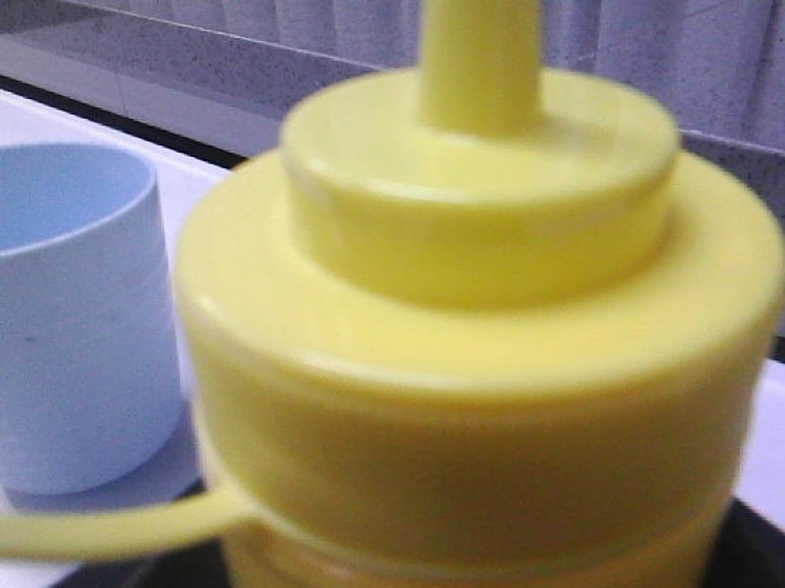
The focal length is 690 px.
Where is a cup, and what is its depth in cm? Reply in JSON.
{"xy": [89, 373], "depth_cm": 17.9}
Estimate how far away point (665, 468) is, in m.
0.061
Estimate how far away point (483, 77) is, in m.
0.060
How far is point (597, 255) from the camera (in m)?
0.059
